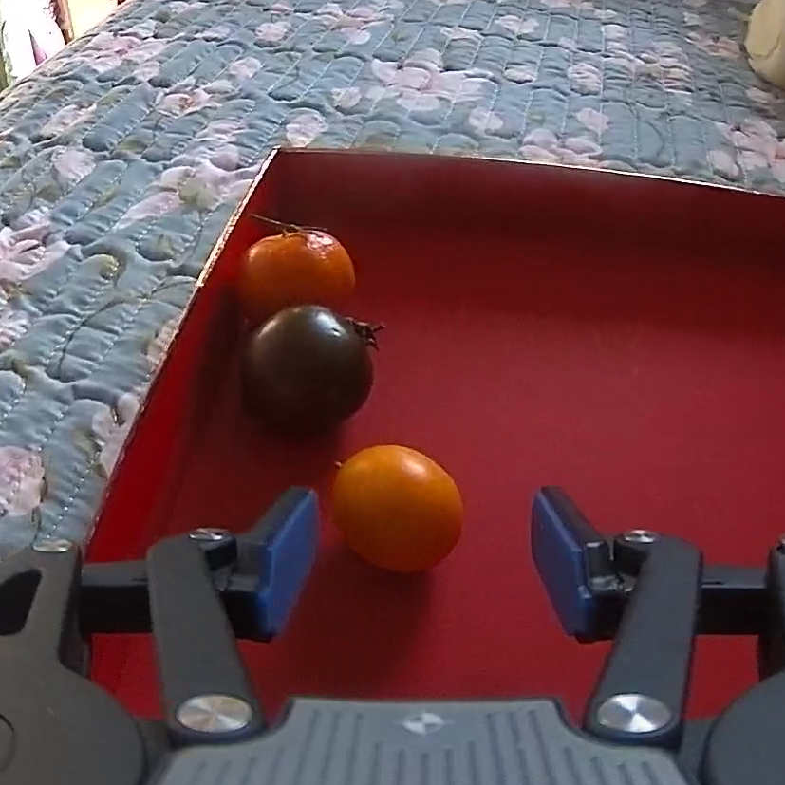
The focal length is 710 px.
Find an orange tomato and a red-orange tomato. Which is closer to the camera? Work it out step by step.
Orange tomato: pixel (397, 507), depth ~ 15.4 cm
Red-orange tomato: pixel (296, 272), depth ~ 21.8 cm
Compare the depths: 15.4 < 21.8
Closer: orange tomato
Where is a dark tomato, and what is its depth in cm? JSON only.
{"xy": [307, 367], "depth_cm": 19.3}
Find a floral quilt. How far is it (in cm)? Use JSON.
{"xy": [46, 272], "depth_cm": 25.7}
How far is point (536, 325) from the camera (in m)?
0.24
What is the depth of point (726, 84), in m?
0.41
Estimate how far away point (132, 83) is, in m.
0.37
